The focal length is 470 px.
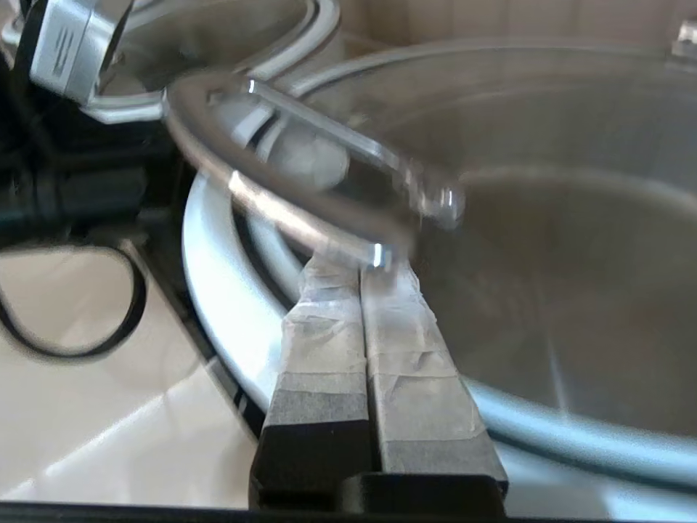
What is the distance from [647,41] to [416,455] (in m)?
0.447

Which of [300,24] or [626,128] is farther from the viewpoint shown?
[300,24]

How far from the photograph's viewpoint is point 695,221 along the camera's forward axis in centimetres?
28.0

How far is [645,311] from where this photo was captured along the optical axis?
0.894 feet

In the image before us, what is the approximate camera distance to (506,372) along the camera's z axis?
27.3 centimetres

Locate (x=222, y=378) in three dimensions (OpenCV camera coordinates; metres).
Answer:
(-0.094, 0.087, 0.342)

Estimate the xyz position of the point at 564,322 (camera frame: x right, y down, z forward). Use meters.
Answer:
(0.125, 0.036, 0.283)

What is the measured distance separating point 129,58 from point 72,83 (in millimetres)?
364

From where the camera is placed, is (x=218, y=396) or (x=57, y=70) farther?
(x=218, y=396)

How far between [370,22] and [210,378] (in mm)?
526

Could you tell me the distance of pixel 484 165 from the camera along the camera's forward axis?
31.2 centimetres

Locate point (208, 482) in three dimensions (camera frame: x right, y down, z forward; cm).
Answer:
(-8.7, 13.7, 28.4)

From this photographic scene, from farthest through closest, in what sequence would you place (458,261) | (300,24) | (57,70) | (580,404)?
(300,24), (458,261), (580,404), (57,70)

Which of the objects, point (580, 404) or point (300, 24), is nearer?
point (580, 404)

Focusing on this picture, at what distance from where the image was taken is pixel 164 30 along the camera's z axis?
0.542 meters

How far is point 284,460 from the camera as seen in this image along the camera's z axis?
0.069 metres

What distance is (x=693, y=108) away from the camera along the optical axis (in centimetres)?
28.8

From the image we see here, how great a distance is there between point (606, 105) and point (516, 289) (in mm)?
125

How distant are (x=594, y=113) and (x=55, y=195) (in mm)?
312

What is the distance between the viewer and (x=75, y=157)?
223 mm

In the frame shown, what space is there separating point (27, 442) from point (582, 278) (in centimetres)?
39.3

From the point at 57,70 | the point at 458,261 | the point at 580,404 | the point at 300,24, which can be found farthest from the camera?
the point at 300,24

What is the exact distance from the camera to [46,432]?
1.069ft
